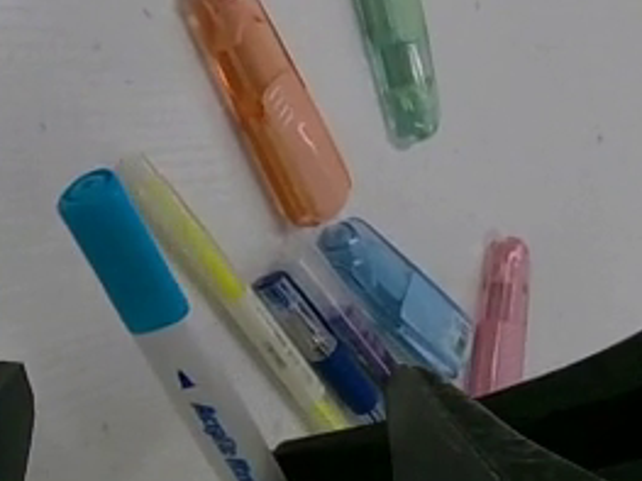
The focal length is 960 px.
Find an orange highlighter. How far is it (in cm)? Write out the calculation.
Position in the image: (294, 152)
Opposite edges: (229, 113), (301, 77)
Size in pixels = √((301 - 229)² + (113 - 77)²) = 80 px
True size ≈ 2.5 cm
Depth = focal length · true size / size in pixels = 960 · 2.5 / 80 = 30.0 cm
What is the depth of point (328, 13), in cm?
32.4
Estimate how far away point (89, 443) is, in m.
0.250
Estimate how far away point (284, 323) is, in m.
0.303
